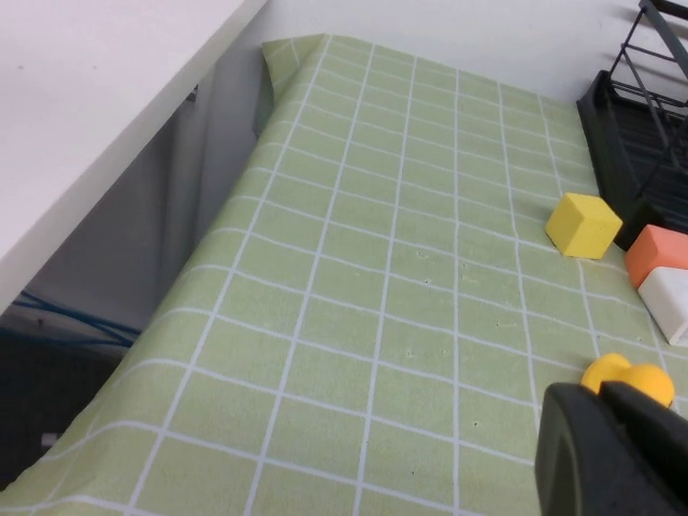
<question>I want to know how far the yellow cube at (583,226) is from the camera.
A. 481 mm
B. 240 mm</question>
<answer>A</answer>
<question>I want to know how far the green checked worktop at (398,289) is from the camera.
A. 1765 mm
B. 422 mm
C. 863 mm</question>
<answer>B</answer>
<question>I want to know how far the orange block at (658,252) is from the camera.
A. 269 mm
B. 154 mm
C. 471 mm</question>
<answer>C</answer>
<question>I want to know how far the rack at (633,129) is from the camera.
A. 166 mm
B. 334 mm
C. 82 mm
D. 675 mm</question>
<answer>D</answer>
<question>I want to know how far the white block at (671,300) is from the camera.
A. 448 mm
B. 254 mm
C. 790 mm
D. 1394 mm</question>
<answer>A</answer>
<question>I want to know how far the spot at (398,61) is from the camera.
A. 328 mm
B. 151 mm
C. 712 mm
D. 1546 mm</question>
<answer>C</answer>
